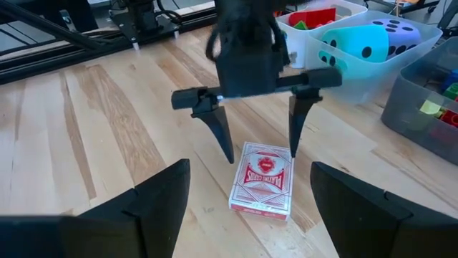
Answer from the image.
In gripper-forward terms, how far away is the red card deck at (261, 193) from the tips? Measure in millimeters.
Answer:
123
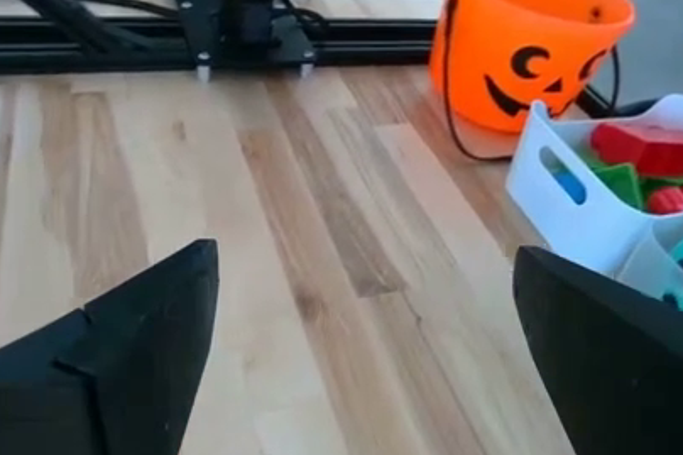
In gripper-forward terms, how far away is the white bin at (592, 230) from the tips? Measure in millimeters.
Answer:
262
